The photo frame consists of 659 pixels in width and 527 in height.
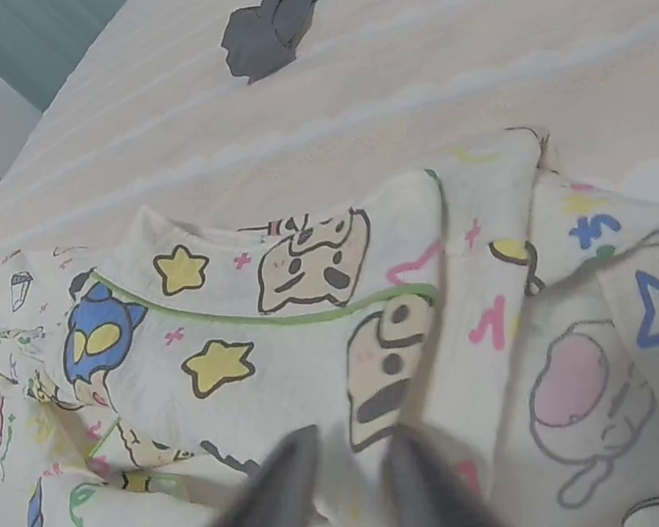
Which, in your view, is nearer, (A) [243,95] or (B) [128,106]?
(A) [243,95]

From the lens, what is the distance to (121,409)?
133 millimetres

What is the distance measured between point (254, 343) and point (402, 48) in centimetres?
17.0

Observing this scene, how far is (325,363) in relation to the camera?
0.10 metres

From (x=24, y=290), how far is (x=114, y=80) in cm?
32.2

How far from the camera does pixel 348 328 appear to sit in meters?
0.11

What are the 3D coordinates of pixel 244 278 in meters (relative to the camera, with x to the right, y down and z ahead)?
(-0.029, 0.005, 0.140)

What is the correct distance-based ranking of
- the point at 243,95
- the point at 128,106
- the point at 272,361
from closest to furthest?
the point at 272,361, the point at 243,95, the point at 128,106

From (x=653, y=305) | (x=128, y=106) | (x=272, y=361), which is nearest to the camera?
(x=653, y=305)

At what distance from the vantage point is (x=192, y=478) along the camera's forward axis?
0.447ft

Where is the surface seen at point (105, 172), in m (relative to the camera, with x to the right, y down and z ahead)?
(-0.187, -0.072, 0.313)

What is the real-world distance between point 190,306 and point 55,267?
0.597ft

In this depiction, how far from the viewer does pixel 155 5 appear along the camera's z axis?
1.950 feet

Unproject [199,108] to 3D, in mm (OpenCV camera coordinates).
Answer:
(-96, -112, 281)

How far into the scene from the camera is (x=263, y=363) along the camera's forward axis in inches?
4.69

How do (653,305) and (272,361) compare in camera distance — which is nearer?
(653,305)

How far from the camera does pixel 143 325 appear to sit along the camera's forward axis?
14.6 centimetres

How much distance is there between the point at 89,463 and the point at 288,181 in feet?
0.50

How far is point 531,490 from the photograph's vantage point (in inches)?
3.59

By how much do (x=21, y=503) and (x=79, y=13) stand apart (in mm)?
1986

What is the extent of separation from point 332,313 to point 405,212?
3.6 centimetres

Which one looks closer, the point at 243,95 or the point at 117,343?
the point at 117,343

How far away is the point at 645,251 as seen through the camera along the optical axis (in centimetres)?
8.6
